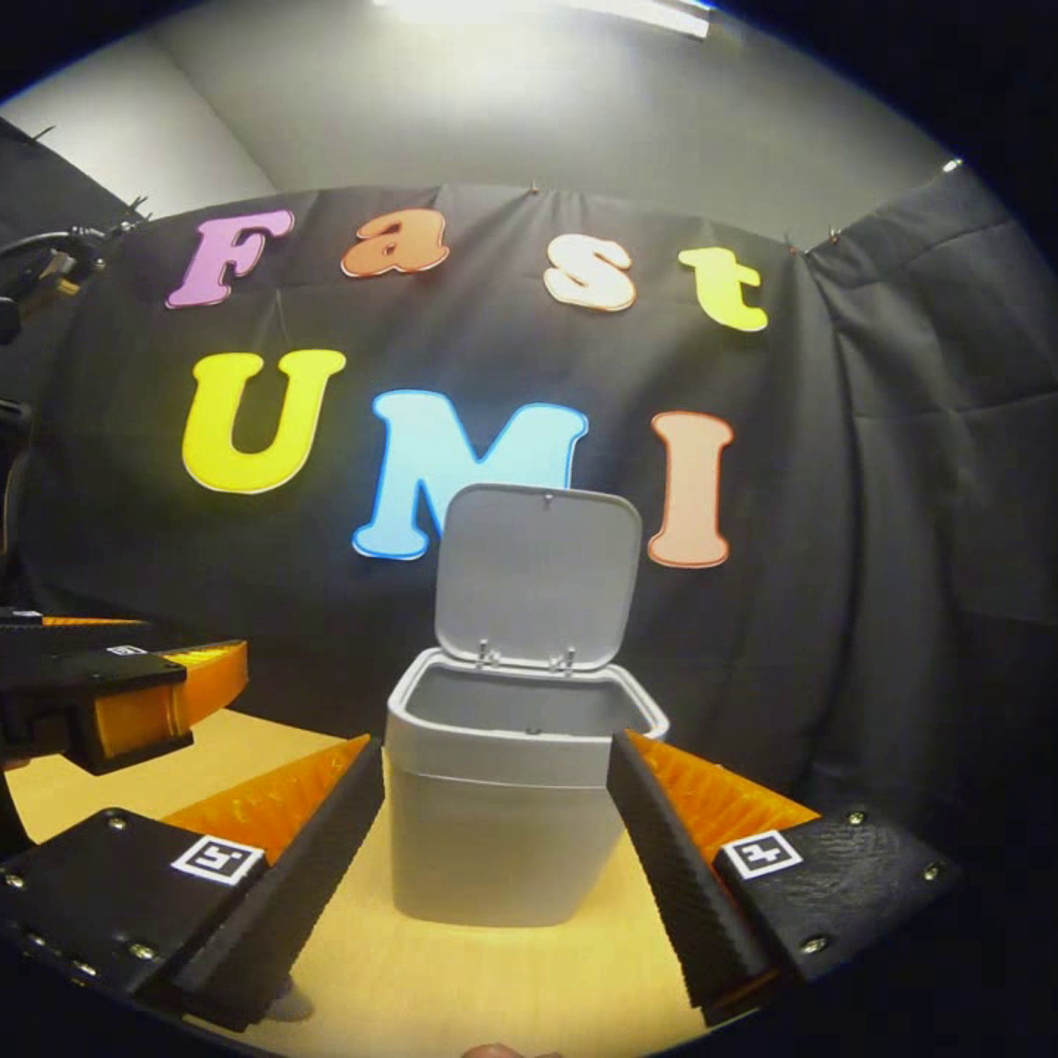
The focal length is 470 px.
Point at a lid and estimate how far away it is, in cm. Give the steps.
Location: (541, 545)
Edges: (438, 568), (632, 586)
Apparent span = √((632 − 438)² + (586 − 568)²) = 195 px
Actual span ≈ 19.1 cm
Distance = focal length × actual span / apparent span = 470 × 19.1 / 195 = 46.0 cm
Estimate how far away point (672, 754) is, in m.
0.12
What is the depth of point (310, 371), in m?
0.70
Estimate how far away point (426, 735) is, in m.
0.26
